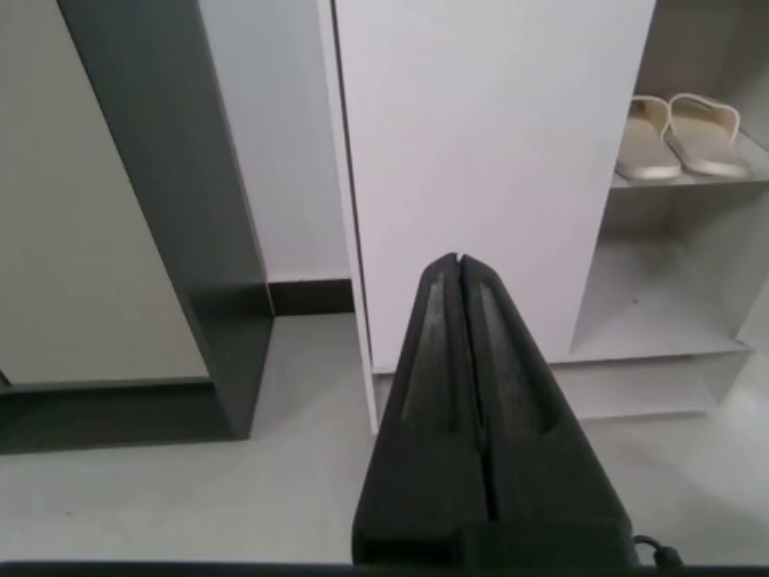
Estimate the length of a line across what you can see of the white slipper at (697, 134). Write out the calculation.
Actual size ~ 7.4 cm
Endpoints: (667, 131), (736, 138)
Size in pixels = sqrt((736 - 667)**2 + (138 - 131)**2) = 69 px
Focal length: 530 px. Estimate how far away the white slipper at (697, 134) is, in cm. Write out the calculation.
Distance from the camera = focal length * actual size / size in pixels = 530 * 7.4 / 69 = 56.8 cm
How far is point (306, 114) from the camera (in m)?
0.665
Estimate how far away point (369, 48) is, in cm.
37.3
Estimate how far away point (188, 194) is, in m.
0.538
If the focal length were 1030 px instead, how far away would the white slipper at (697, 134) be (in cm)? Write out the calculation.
Distance from the camera = focal length * actual size / size in pixels = 1030 * 7.4 / 69 = 110.5 cm
